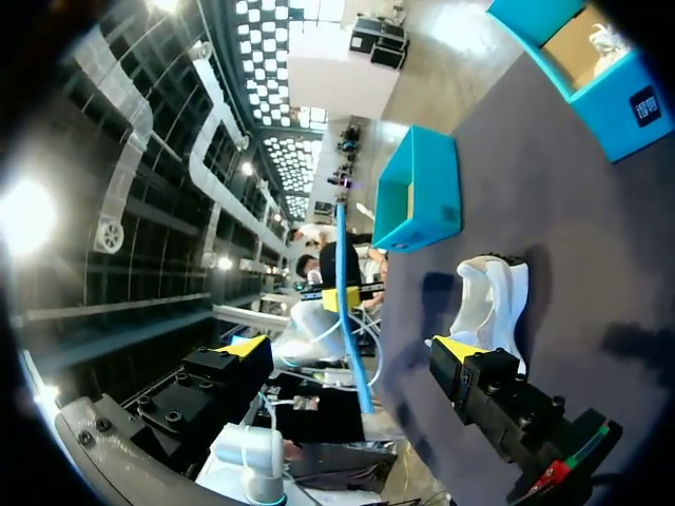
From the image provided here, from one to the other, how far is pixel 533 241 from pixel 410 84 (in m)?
4.461

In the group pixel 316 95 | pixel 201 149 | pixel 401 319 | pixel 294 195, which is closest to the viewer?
pixel 401 319

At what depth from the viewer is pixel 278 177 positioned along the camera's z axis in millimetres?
7721

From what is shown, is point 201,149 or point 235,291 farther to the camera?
point 235,291

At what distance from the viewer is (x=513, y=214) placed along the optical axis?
1.090 feet

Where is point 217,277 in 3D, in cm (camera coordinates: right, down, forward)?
(-446.4, 61.5, 638.6)

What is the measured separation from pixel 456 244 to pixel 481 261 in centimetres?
24.3

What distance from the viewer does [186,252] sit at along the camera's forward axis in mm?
4968

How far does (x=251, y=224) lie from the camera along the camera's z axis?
296.14 inches

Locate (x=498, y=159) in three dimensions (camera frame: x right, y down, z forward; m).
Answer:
(0.315, -0.215, 0.369)

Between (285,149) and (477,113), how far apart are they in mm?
8132

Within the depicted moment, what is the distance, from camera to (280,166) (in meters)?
7.498

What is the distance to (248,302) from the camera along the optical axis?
24.092 feet

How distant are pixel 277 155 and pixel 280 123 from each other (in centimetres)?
125.8

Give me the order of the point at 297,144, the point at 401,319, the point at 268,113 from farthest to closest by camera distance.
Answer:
1. the point at 297,144
2. the point at 268,113
3. the point at 401,319

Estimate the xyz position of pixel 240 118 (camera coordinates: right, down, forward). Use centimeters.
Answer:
(-356.6, -450.5, 540.0)

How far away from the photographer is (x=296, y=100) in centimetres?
498.8

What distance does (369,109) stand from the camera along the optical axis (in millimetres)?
5125

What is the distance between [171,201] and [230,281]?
3.895 m

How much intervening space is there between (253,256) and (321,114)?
5706mm

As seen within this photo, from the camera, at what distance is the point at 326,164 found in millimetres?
7389

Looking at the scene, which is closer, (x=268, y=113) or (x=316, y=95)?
(x=316, y=95)

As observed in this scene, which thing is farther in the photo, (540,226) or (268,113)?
(268,113)
